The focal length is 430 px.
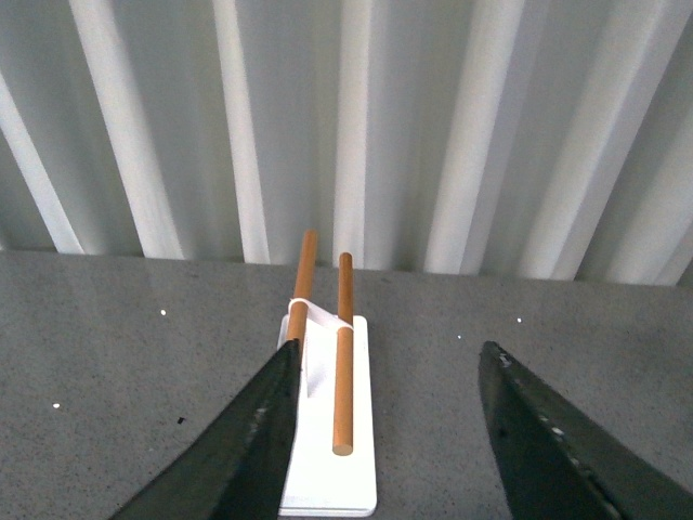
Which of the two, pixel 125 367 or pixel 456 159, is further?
pixel 456 159

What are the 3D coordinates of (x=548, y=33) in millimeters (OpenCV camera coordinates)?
(230, -266, 488)

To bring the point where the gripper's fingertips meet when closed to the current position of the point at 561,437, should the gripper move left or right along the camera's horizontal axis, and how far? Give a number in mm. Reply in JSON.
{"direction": "right", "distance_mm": 26}

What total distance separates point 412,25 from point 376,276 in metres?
0.34

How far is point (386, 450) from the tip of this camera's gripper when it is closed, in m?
0.35

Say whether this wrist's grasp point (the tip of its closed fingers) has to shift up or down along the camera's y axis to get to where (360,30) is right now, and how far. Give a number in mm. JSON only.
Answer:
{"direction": "up", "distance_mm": 281}

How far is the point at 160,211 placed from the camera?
63.0 cm

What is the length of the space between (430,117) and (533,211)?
0.716ft

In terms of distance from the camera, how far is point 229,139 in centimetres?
57.6

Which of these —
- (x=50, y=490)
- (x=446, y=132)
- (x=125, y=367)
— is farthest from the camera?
(x=446, y=132)

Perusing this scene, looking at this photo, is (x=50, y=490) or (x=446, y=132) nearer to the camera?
(x=50, y=490)

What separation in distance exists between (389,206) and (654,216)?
0.38 meters

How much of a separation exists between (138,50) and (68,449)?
440 millimetres

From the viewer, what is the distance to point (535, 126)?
560 mm

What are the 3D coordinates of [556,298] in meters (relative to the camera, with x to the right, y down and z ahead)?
(0.312, 0.047, 0.639)

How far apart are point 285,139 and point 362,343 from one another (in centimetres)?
28.8

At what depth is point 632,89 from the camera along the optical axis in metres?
0.50

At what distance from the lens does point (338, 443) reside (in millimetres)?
300

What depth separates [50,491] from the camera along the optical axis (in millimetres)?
375

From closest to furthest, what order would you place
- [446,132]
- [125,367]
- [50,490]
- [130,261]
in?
1. [50,490]
2. [125,367]
3. [446,132]
4. [130,261]

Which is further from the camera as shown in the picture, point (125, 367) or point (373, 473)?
point (125, 367)

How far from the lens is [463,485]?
392 millimetres

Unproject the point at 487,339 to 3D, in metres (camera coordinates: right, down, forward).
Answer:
(0.183, 0.094, 0.557)

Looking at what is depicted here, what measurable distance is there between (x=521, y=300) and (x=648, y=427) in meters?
0.22

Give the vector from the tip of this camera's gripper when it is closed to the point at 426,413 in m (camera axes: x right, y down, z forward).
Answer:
(0.076, 0.134, 0.356)

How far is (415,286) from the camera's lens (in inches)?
25.60

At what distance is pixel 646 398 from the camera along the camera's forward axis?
1.598 ft
